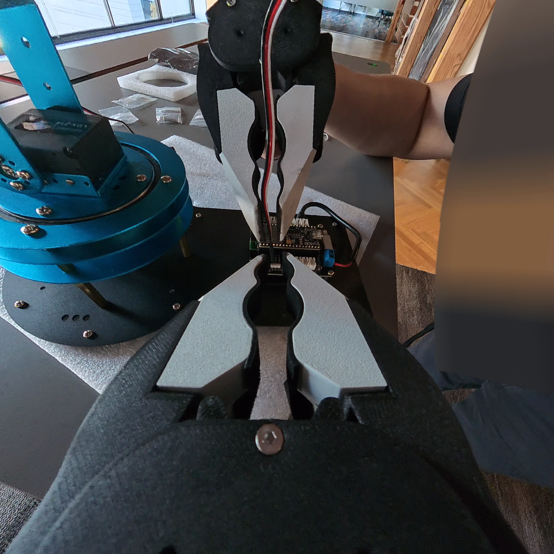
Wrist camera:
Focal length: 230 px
Q1. So how far away from us is the black servo at 69,140 in this picture? Roughly is fine. Say it as you would aloud.
A1. One hundred fourteen millimetres.

Q2. The blue terminal block at 329,257 or pixel 155,59: which one is farther away from the camera?
A2. Pixel 155,59.

Q3. How far back from the lens is the black base plate at 209,269? Roughly is fine. Say it as you would aloud.
A3. One hundred ninety-six millimetres.

